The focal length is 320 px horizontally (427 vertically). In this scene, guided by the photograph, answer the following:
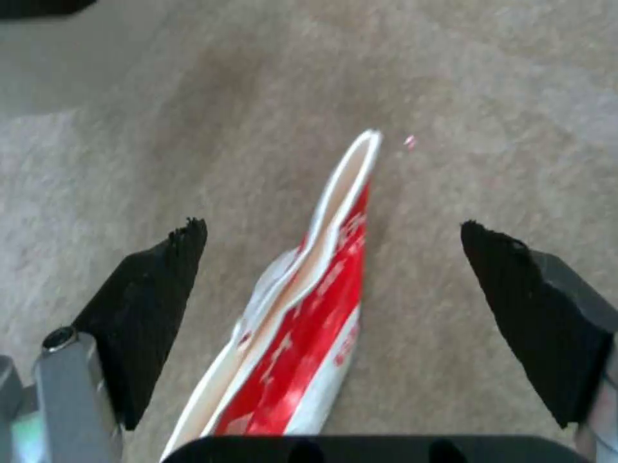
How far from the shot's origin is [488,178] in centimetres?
24.3

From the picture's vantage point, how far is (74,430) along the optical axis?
0.183ft

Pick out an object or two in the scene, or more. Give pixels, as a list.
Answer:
- red-and-white packet [302, 322]

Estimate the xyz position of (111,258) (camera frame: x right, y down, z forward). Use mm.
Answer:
(-167, 14, 264)

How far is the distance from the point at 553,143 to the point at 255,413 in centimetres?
26.9

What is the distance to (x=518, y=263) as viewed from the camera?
92 mm

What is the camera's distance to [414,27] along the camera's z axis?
1.016 ft

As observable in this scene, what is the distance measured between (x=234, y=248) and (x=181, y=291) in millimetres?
152

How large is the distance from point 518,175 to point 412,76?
4.36 inches

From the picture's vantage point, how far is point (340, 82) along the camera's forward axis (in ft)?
0.976

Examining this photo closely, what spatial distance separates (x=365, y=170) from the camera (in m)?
0.166

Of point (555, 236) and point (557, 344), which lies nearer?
point (557, 344)

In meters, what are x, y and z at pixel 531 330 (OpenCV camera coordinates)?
(0.062, 0.020, 0.087)

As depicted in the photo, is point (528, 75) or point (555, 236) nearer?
point (555, 236)

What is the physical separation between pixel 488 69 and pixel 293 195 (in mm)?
197

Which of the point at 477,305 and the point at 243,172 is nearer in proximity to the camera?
the point at 477,305

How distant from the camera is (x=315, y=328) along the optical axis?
0.633ft

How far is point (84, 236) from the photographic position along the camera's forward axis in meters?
0.276
